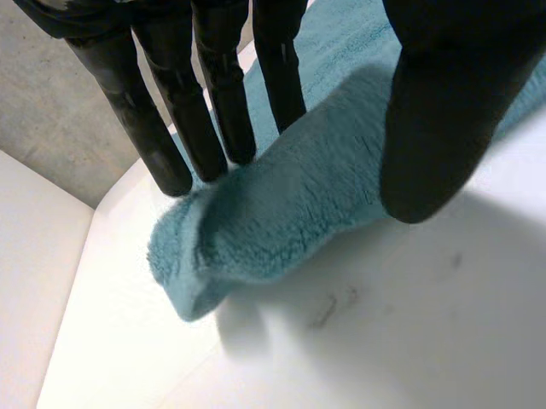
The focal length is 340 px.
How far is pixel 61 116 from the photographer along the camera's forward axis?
571 mm

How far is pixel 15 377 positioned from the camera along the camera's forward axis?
29.6 centimetres

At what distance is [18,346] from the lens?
318 mm

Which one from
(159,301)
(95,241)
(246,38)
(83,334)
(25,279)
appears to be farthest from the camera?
(246,38)

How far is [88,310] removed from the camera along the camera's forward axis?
345 mm

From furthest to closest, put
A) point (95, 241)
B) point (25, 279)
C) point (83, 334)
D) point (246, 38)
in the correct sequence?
point (246, 38) > point (95, 241) > point (25, 279) > point (83, 334)

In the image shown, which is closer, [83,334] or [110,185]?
[83,334]

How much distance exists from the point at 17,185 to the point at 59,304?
9.24 inches

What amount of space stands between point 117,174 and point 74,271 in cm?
23.7

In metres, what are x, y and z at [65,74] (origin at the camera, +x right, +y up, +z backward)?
(-0.344, 0.220, -0.547)

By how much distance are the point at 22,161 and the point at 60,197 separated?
0.090m

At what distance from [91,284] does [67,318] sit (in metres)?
0.042

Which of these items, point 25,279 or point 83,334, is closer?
point 83,334

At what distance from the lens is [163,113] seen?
2.038 ft

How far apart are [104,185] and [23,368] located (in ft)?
1.298

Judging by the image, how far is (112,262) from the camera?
0.390 metres

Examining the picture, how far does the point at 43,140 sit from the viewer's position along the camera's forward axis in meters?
0.576

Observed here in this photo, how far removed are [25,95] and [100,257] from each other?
327 millimetres

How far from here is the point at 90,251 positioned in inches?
18.76

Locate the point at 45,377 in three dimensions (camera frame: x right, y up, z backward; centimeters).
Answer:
(-21.5, -16.0, -31.3)

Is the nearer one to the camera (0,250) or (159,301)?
(159,301)

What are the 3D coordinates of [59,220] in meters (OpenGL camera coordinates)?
(-0.338, -0.020, -0.524)

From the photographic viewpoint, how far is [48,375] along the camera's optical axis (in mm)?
313
